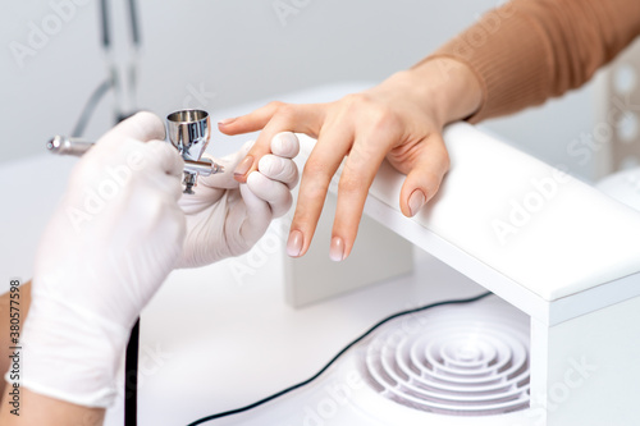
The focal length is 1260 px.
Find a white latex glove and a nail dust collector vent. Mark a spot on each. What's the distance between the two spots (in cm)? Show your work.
White latex glove: at (101, 261), depth ≈ 80.6 cm
Nail dust collector vent: at (453, 361), depth ≈ 100.5 cm
Gap across the image ≈ 26.1 cm
Depth gap = 100.5 − 80.6 = 19.9 cm
Distance = √(gap across the image² + depth gap²) = √(26.1² + 19.9²) = 32.8 cm
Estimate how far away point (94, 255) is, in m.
0.805
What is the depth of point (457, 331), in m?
1.052
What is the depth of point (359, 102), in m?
1.026
